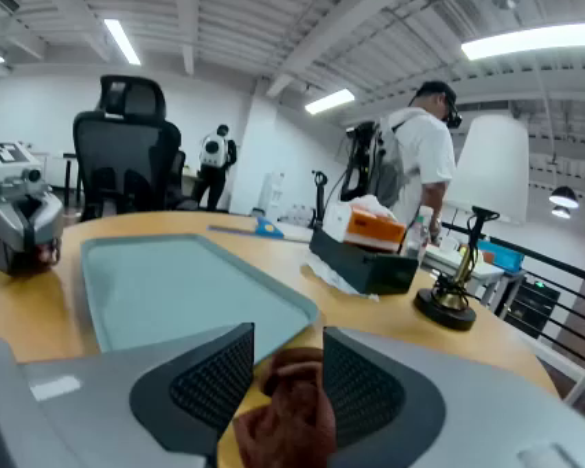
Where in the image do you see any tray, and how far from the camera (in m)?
(179, 288), 0.26 m
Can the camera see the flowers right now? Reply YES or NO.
NO
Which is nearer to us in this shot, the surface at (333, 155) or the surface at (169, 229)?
surface at (169, 229)
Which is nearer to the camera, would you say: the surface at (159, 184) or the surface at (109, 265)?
surface at (109, 265)
